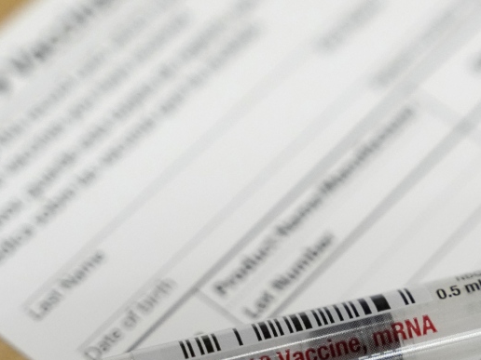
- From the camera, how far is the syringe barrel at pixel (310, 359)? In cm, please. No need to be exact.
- 11 centimetres.
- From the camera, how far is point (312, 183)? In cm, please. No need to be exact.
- 12 centimetres.
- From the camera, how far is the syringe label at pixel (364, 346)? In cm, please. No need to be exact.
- 11 centimetres.
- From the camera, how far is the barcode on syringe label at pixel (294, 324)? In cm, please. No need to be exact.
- 11 centimetres.
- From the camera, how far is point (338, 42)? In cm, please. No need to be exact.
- 13 centimetres.
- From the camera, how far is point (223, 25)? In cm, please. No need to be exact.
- 13 centimetres.
